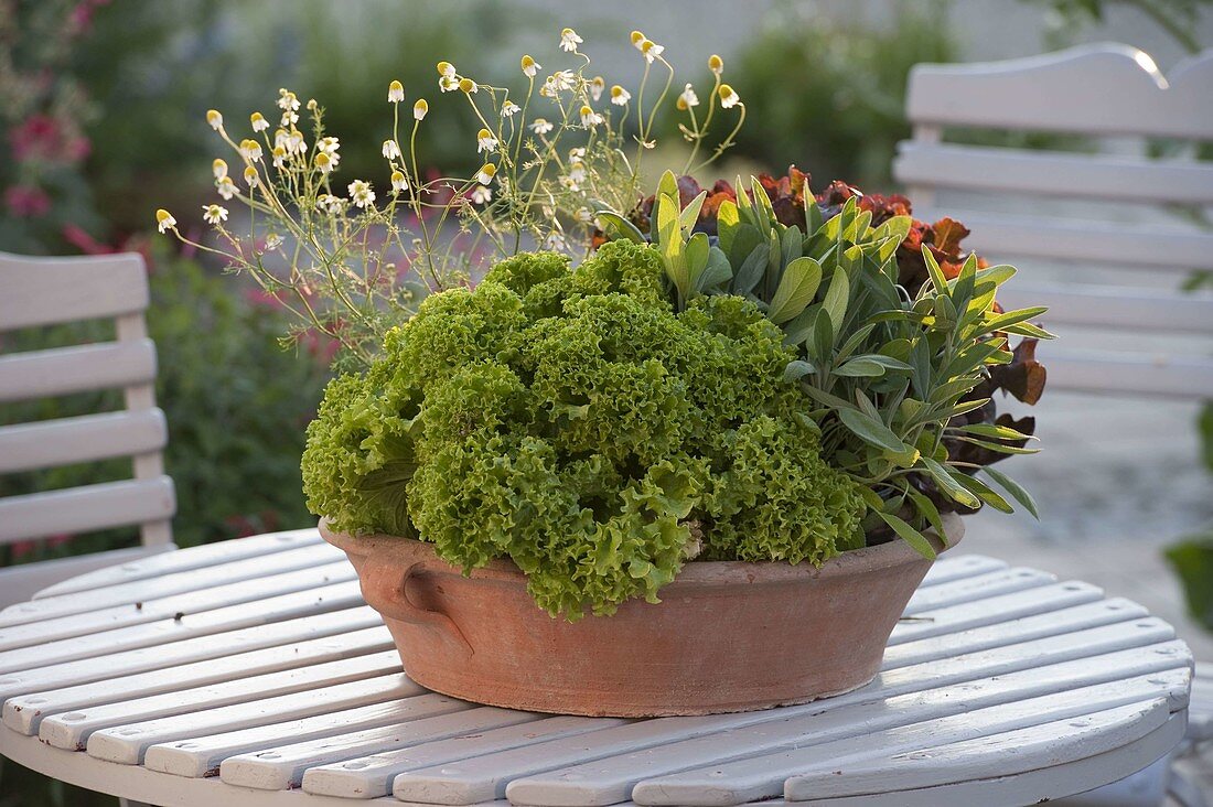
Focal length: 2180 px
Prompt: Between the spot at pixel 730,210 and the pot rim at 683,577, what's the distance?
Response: 0.28 m

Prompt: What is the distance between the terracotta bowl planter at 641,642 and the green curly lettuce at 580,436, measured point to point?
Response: 0.14 m

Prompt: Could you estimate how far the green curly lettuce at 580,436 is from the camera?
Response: 1.39 m

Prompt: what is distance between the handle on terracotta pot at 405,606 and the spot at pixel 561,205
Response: 0.36 m

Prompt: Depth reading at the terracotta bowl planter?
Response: 1.42 m

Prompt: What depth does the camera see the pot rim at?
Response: 1.39 m

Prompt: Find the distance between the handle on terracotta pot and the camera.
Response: 1.44 m

